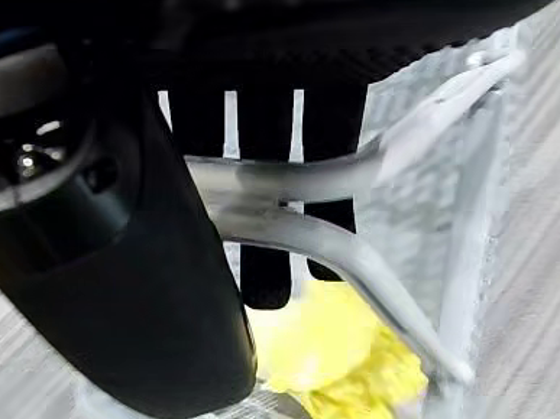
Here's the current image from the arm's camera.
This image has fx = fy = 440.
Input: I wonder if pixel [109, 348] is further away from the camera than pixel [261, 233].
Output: no
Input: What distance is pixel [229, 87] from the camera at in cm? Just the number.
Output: 7.6
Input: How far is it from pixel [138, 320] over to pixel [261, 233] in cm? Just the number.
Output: 4.2
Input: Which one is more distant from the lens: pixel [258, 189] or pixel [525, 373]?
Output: pixel [525, 373]
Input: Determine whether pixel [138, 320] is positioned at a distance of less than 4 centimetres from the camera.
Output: no
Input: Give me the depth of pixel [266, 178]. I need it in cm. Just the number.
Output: 10.2
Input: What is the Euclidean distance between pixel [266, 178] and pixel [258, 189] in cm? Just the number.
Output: 0.3
